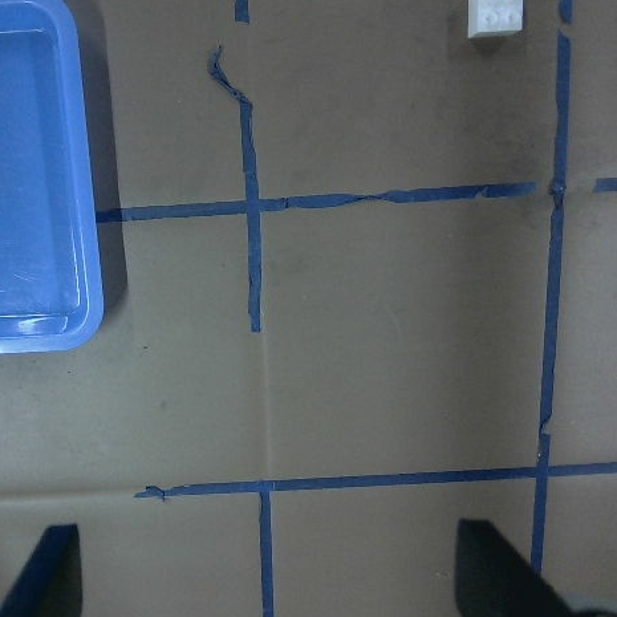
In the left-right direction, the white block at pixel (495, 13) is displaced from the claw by 7 in right.
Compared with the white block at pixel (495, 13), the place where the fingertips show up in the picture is lower.
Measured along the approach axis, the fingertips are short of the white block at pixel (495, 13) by 12 in.
